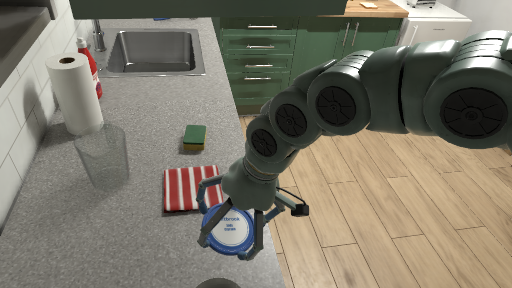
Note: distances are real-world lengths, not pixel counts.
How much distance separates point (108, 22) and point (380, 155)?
2.04 m

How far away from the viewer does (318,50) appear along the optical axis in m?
2.53

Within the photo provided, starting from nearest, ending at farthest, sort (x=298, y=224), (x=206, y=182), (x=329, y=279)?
(x=206, y=182), (x=329, y=279), (x=298, y=224)

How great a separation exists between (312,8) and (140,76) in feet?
3.55

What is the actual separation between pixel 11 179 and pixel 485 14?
3454 mm

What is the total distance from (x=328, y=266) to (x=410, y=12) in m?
2.05

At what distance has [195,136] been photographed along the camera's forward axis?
41.88 inches

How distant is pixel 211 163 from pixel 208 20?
48.76 inches

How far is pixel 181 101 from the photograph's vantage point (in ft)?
4.18

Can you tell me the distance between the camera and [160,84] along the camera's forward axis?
135.9 cm

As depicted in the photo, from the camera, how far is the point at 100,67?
1409 mm

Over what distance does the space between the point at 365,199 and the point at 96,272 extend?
1824 millimetres

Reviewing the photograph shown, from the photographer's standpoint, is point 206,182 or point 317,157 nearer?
point 206,182

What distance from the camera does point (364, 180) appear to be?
7.702 feet

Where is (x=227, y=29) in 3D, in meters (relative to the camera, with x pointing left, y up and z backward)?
(0.193, 0.775, -2.286)

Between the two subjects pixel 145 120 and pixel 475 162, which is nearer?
pixel 145 120

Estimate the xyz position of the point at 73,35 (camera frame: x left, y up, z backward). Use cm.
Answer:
(76.5, 45.5, -141.7)

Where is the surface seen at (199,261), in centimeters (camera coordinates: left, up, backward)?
(12.8, -26.6, -76.3)

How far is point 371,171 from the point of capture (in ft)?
7.96

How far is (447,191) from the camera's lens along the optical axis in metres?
2.33

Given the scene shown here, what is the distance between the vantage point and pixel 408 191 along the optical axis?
2297 millimetres

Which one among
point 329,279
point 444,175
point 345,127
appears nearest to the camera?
point 345,127

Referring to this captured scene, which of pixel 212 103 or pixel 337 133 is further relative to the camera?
pixel 212 103
